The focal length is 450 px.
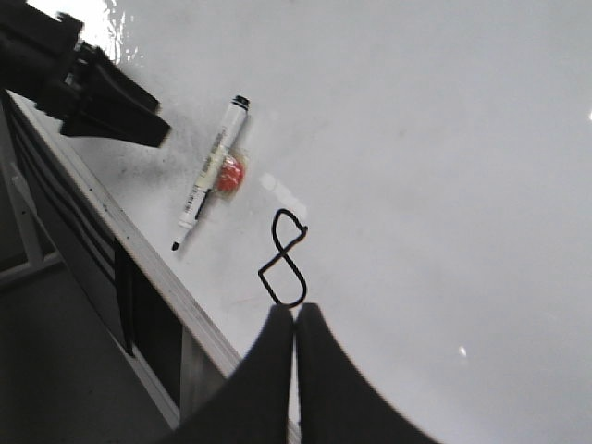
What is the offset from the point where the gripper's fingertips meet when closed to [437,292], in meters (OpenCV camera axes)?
(0.086, 0.019, 0.169)

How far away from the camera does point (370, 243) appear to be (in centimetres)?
31.3

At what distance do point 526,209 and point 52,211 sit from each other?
720 mm

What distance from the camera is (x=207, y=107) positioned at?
409mm

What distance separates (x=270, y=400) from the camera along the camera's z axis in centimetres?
7.0

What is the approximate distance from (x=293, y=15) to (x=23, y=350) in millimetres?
1179

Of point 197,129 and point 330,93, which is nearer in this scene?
point 330,93

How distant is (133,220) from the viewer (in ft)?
1.380

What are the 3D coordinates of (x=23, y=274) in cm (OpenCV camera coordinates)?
(-75.3, 16.9, 124.7)

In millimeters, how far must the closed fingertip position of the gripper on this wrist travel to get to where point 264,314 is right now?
228

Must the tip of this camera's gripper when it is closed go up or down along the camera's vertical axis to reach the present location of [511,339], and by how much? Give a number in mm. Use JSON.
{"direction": "down", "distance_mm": 42}

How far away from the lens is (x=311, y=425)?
64 millimetres

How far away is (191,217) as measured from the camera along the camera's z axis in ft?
1.205

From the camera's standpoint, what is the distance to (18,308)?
4.069 ft

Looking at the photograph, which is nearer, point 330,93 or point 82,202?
point 330,93

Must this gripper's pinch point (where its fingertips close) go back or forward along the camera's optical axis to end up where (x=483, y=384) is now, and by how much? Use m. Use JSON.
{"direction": "forward", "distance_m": 0.148}

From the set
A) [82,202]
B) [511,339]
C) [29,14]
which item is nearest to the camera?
[511,339]

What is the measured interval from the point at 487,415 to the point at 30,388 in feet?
3.899

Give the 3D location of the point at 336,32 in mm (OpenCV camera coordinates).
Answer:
(29, -142, 361)

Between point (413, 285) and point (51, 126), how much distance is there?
42.8 centimetres

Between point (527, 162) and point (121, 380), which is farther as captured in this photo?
point (121, 380)

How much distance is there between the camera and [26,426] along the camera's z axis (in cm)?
105.7

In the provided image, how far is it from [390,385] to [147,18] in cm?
41.6

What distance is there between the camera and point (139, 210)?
0.420 meters

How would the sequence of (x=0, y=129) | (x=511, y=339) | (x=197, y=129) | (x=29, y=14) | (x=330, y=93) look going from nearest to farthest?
(x=511, y=339)
(x=29, y=14)
(x=330, y=93)
(x=197, y=129)
(x=0, y=129)

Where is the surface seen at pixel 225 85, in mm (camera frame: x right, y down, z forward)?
(-66, -113, 405)

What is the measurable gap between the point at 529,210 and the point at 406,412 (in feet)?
0.470
